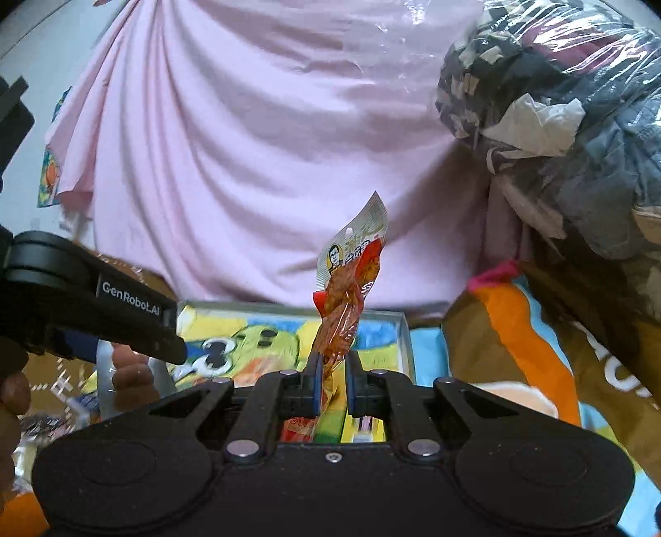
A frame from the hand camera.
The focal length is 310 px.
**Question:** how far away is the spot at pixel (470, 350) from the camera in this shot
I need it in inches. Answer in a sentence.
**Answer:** The spot at pixel (470, 350) appears at a camera distance of 11.7 in.

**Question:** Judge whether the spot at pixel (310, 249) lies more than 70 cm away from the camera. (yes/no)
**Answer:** No

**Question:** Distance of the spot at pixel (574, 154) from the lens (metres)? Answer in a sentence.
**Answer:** Seen from the camera, the spot at pixel (574, 154) lies at a depth of 0.214 m.

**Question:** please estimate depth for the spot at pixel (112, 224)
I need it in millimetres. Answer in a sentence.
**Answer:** The depth of the spot at pixel (112, 224) is 469 mm.

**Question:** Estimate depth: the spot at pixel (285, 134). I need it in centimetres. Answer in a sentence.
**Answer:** From the viewpoint of this photo, the spot at pixel (285, 134) is 47.0 cm away.

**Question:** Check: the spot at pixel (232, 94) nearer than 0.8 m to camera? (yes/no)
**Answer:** Yes

